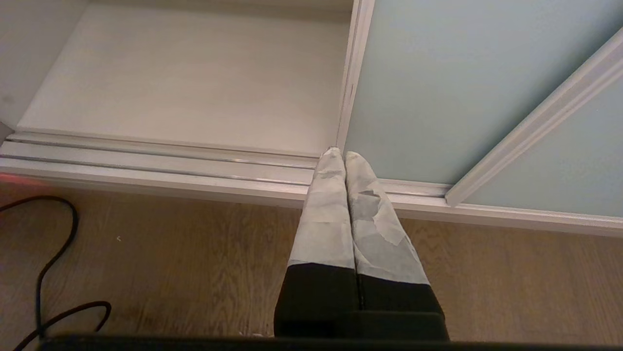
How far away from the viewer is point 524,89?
17.26 inches

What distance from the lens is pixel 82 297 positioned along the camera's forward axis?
2.034 feet

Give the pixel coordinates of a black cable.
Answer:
[46, 268]

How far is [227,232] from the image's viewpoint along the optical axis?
0.683m

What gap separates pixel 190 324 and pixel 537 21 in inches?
28.22

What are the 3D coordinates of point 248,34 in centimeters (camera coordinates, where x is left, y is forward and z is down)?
(16.7, 82.5, -37.3)

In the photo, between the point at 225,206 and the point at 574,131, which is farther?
the point at 225,206

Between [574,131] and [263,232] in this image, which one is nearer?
[574,131]

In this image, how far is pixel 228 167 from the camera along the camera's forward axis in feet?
2.246

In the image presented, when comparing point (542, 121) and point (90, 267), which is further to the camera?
point (90, 267)

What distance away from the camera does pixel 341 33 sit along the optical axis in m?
0.833

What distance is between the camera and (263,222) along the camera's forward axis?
694 millimetres

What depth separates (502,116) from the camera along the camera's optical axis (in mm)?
495

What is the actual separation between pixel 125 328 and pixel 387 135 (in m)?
0.605

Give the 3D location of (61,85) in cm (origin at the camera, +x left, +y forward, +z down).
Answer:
(60.6, 75.2, -22.0)

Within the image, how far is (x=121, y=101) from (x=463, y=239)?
88.9cm

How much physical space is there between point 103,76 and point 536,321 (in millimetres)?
1144

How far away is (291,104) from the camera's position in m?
0.750
